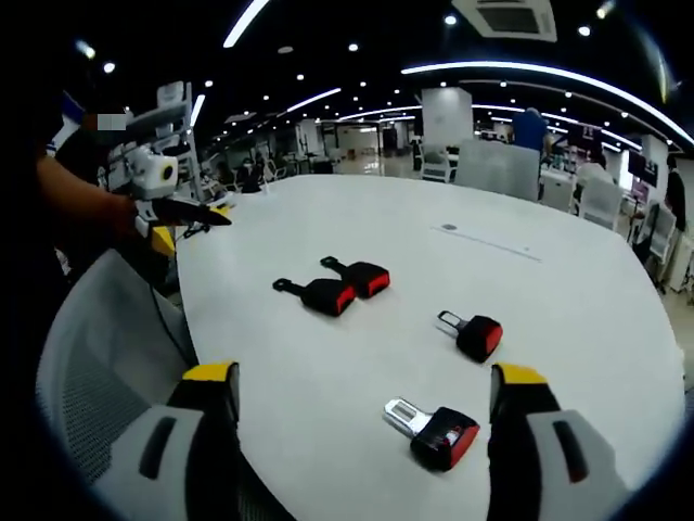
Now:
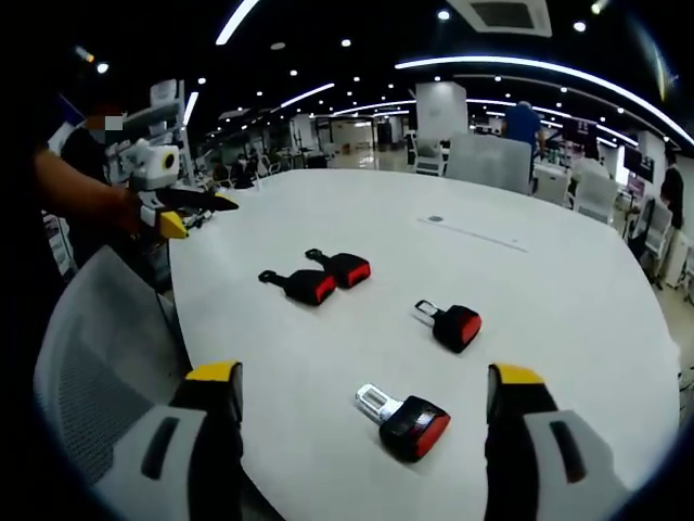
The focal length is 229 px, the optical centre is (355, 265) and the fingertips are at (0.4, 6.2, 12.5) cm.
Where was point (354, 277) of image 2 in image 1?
[374, 287]
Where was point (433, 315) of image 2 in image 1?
[456, 325]
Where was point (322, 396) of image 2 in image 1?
[348, 410]
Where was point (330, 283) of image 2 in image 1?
[350, 293]
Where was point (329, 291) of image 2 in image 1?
[348, 301]
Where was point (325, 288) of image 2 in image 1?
[346, 298]
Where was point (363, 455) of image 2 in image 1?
[391, 466]
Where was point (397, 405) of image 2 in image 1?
[427, 417]
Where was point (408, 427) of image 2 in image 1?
[442, 439]
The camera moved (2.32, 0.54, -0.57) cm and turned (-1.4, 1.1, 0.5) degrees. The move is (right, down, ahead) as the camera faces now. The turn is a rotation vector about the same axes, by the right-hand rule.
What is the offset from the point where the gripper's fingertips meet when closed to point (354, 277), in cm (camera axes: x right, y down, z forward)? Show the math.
Match in image 1: (374, 287)
Lens distortion: small
Corrected for the turn = (374, 287) rotated by (1.4, -1.1, -0.5) degrees = (370, 281)
Disparity in x = 370 - 354 = 16 px
Pixels from centre = 370 - 355 = 15 px
Depth = (focal length × move right - pixels from centre × move ahead) / disparity = (229 × 2.32 - 15 × (-0.57)) / 16 = (531.28 - (-8.55)) / 16 = 539.83 / 16 = 33.7 cm
Right of the camera = (x - centre x) × depth / focal length = (354 - 355) × 33.7 / 229 = -0.1 cm
Down from the camera = (y - centre y) × depth / focal length = (277 - 265) × 33.7 / 229 = 1.8 cm
From the fingertips = (right, down, depth) - fingertips = (-0.1, 1.8, 33.7) - (0.4, 6.2, 12.5) = (-0.5, -4.4, 21.2) cm
If I closed now, would that point be between the fingertips? no
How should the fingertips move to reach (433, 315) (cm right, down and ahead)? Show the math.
Match in image 1: (456, 325)
Lens distortion: too large to triangulate
Estimated depth ≈ 26.8 cm
Right of the camera ≈ 9.6 cm
Down from the camera ≈ 6.1 cm
From the fingertips = (right, down, depth) - fingertips = (9.6, 6.1, 26.8) - (0.4, 6.2, 12.5) = (9.2, -0.1, 14.3) cm
If I closed now, would that point be between the fingertips? no
